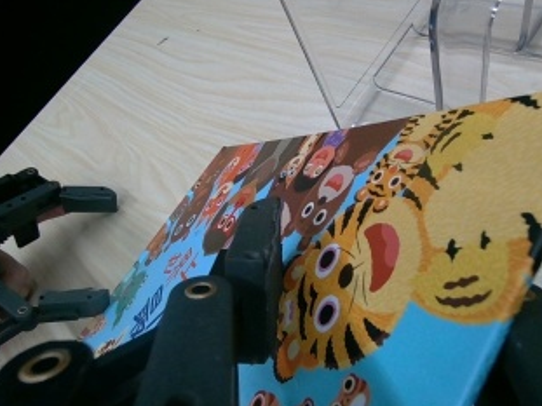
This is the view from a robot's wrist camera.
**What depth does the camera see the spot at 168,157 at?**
The distance between the lens and the spot at 168,157 is 338 mm.

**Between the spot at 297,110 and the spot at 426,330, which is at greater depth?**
Measured from the camera, the farther of the spot at 297,110 and the spot at 426,330 is the spot at 297,110.

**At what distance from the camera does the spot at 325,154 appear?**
Measured from the camera, the spot at 325,154 is 160 mm away.

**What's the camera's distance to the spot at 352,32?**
Measured from the camera, the spot at 352,32 is 311 mm away.

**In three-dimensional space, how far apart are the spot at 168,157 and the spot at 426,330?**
The spot at 426,330 lies at a distance from the spot at 168,157 of about 305 mm.

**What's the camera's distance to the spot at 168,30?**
The spot at 168,30 has a depth from the camera of 439 mm.

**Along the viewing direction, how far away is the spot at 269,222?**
The spot at 269,222 is at a depth of 93 mm.

